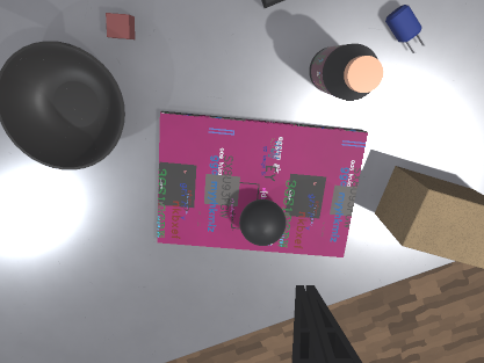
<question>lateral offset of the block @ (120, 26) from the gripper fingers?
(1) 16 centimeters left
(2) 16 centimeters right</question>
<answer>(1) 16 centimeters left</answer>
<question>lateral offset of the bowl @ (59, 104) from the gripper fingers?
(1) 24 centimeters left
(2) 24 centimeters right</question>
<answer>(1) 24 centimeters left</answer>
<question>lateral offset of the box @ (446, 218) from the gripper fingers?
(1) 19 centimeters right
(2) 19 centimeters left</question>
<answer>(1) 19 centimeters right</answer>
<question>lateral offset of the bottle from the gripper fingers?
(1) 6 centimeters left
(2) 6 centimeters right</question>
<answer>(2) 6 centimeters right</answer>
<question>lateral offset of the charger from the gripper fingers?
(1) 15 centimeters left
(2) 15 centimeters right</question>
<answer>(2) 15 centimeters right</answer>
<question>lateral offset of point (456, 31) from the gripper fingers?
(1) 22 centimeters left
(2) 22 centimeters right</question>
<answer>(2) 22 centimeters right</answer>
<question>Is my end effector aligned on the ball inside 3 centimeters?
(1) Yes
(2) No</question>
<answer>(2) No</answer>
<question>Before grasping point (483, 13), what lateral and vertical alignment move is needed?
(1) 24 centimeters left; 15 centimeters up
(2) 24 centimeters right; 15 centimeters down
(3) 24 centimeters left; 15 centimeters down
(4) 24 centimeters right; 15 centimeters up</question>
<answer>(4) 24 centimeters right; 15 centimeters up</answer>
